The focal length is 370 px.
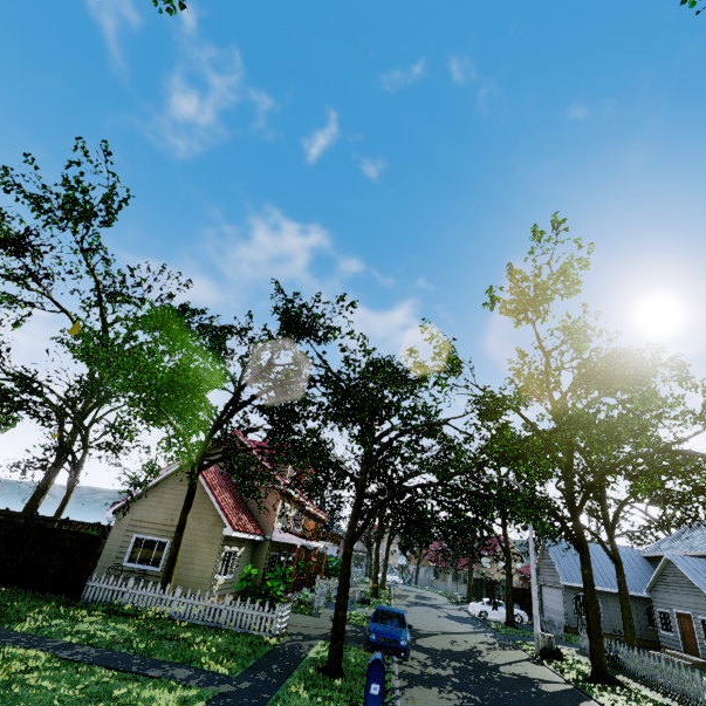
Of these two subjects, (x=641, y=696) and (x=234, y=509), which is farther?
(x=234, y=509)

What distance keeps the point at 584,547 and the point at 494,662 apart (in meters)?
6.45

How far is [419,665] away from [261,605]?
6.29 metres

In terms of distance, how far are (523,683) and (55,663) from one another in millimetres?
14776

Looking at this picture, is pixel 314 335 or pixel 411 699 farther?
pixel 314 335

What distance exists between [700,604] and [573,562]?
9012 millimetres

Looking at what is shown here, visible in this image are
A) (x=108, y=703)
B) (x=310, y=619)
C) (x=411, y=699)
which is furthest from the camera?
(x=310, y=619)

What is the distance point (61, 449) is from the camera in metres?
31.2

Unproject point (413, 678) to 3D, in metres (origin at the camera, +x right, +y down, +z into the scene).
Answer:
(2.00, 10.74, 12.03)

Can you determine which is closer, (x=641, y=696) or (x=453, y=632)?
(x=641, y=696)

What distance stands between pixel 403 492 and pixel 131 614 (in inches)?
437

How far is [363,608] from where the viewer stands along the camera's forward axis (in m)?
25.7

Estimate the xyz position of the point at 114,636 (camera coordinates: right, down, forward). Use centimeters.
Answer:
(-721, 861, 1131)

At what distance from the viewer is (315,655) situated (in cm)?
1268

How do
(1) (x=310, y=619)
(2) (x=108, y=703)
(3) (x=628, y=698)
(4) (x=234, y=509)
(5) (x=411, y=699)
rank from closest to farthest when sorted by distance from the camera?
(2) (x=108, y=703)
(5) (x=411, y=699)
(3) (x=628, y=698)
(1) (x=310, y=619)
(4) (x=234, y=509)

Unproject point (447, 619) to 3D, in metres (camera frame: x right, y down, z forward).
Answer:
(6.93, 19.61, 26.76)

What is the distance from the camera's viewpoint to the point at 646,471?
668 inches

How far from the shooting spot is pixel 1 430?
26179 millimetres

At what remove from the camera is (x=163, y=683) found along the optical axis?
27.6 feet

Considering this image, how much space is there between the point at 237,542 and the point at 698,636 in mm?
27580

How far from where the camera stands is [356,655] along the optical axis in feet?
44.3

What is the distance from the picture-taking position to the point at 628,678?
52.0 ft

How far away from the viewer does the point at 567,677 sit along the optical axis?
48.6ft
